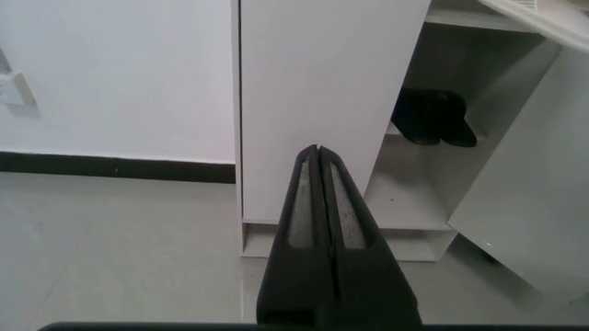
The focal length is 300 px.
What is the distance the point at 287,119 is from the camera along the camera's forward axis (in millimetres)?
494

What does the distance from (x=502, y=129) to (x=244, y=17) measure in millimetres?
530

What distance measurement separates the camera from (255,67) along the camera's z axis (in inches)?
17.01

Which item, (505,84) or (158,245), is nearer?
(505,84)

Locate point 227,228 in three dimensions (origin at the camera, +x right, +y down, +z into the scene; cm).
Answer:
(-17.9, 16.5, 83.7)

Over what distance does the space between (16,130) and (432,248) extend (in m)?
1.205

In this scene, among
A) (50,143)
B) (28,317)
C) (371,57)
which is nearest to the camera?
(371,57)

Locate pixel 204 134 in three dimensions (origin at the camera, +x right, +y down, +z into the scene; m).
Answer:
(-0.249, -0.099, 0.856)

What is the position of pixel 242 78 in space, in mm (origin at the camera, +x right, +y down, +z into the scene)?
(-73, -134, 441)

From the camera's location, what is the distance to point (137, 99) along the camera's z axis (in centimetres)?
78.4

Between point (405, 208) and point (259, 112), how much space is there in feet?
1.581

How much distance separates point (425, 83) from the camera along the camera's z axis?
78.1 centimetres

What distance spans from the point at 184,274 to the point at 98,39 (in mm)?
588

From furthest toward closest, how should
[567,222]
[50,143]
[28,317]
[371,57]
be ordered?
[50,143] → [28,317] → [567,222] → [371,57]

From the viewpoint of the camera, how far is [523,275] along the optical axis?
62.2 centimetres

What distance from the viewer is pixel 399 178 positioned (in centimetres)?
84.1

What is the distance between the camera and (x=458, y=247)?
862mm

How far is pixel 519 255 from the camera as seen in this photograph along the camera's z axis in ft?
2.007

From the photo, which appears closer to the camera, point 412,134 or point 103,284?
point 412,134

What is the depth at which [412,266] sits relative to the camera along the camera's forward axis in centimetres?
81.2

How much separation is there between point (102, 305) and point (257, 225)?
39.2 cm

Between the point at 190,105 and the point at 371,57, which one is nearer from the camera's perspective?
the point at 371,57

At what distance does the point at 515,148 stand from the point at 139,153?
929mm
